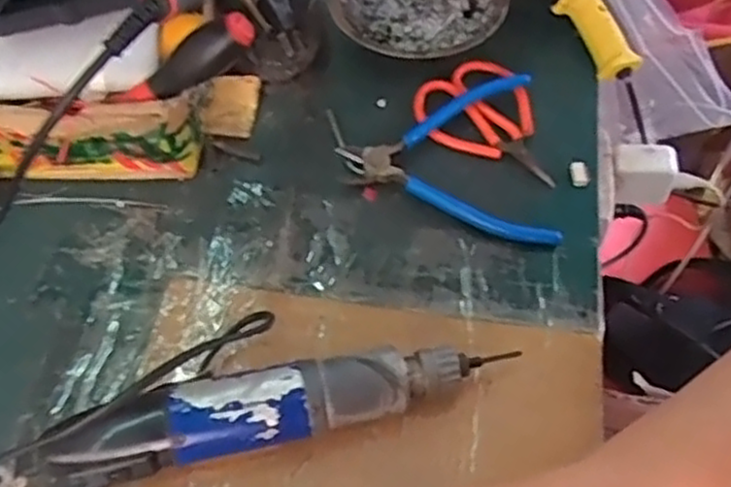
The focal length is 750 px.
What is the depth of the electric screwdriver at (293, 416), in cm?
39.2
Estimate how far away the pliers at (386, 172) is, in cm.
49.9
